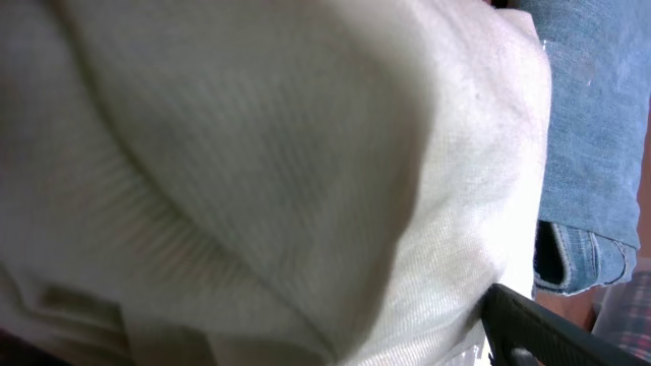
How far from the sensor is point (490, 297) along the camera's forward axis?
9.0cm

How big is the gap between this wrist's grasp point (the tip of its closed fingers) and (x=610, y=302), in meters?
0.41

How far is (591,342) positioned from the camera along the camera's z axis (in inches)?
2.42

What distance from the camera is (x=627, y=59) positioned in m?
0.21

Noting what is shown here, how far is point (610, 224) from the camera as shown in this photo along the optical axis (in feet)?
0.65

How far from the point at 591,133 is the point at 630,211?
77mm

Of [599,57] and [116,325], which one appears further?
[599,57]

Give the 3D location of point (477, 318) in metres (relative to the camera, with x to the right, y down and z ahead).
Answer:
(0.043, 0.039, 0.094)

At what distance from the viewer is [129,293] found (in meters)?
0.06

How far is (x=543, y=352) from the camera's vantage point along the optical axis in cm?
7.0

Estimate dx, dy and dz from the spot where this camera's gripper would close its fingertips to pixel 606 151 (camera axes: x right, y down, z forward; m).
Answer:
(0.169, -0.053, 0.101)

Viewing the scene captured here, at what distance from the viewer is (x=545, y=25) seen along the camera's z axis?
6.41 inches

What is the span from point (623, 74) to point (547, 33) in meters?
0.09

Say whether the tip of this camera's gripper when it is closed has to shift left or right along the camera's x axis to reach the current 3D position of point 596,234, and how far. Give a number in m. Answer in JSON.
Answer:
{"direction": "right", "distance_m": 0.156}

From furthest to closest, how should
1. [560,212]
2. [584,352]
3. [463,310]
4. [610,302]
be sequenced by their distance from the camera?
[610,302], [560,212], [463,310], [584,352]

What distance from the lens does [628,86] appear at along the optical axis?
0.697 ft

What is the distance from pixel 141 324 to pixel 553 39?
205 mm

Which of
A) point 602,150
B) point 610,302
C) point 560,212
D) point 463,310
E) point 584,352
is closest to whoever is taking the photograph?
point 584,352

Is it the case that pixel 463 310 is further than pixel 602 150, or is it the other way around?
pixel 602 150

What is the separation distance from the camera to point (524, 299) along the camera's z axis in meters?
0.08

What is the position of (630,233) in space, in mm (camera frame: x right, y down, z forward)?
(203, 33, 218)

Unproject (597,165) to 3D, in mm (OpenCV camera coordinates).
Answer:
(157, -11, 190)

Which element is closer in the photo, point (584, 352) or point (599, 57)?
point (584, 352)

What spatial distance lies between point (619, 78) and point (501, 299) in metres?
0.20

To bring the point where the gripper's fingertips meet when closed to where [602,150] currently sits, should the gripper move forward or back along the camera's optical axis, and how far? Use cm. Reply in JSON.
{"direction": "forward", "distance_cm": 9.8}

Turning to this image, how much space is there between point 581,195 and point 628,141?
7.5cm
